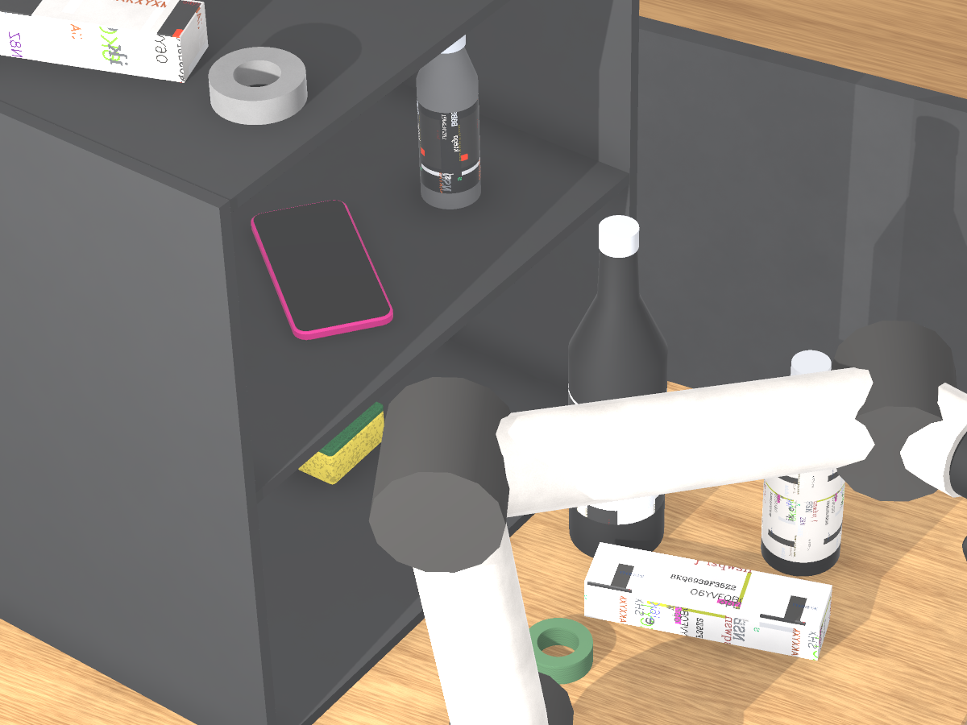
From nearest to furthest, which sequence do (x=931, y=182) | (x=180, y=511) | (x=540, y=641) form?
(x=180, y=511) < (x=540, y=641) < (x=931, y=182)

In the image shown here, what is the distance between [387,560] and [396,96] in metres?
0.377

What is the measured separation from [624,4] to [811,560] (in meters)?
0.460

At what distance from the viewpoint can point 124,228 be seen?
2028 millimetres

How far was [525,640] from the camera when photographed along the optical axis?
6.717 feet

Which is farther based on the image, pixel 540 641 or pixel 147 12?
pixel 540 641

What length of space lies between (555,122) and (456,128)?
125mm

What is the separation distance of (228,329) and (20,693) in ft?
1.503

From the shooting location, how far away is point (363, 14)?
2.129m

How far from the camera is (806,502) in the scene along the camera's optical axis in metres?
2.370

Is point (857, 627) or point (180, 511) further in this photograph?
point (857, 627)

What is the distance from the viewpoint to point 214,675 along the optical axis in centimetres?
225.6

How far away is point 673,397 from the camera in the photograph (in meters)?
2.031

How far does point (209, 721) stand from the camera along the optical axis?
2295 mm

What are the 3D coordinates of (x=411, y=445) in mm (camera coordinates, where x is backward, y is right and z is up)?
(-1936, -45, -52)

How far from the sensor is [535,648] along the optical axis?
2.336m

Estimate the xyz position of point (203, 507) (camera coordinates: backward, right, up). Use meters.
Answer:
(-2.147, -0.195, -0.101)
